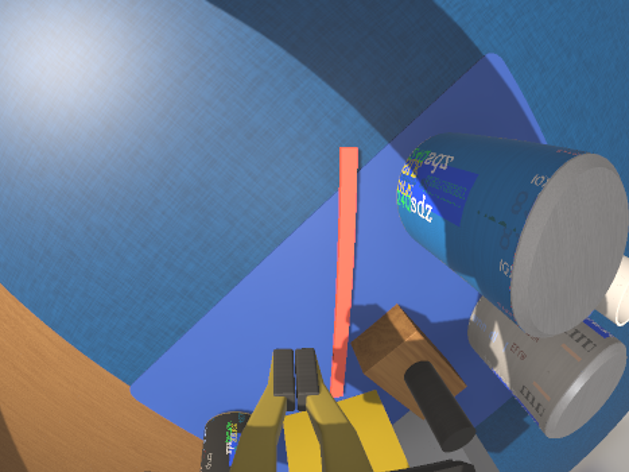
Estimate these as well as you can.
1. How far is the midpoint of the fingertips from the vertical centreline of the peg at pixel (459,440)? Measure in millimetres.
104 millimeters
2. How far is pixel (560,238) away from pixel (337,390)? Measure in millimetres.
191 millimeters
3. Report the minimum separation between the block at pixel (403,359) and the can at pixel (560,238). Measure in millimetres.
43 millimeters
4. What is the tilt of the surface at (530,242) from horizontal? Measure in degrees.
44 deg
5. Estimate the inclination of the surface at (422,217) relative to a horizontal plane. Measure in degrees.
90 deg
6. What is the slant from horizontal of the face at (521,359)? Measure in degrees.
90 deg
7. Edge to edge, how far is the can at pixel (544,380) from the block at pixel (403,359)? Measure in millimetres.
22 millimeters
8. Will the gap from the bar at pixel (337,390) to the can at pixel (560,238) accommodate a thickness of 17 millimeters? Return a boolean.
True
